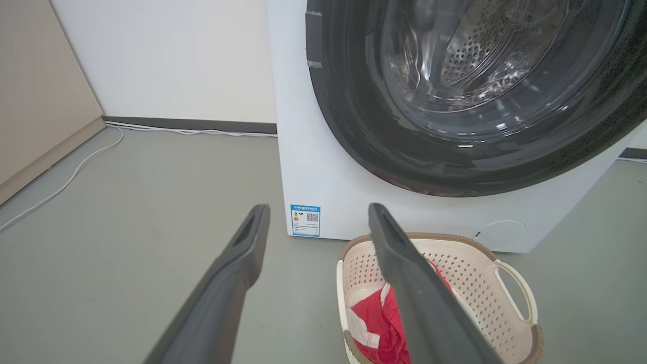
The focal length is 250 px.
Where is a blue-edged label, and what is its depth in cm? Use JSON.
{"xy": [306, 214], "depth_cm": 58.2}
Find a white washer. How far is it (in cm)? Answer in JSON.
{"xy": [508, 219], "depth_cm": 52.5}
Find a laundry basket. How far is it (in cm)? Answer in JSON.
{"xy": [468, 264], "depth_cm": 49.4}
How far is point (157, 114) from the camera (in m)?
1.074
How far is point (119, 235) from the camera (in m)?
0.656
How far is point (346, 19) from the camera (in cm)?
30.5
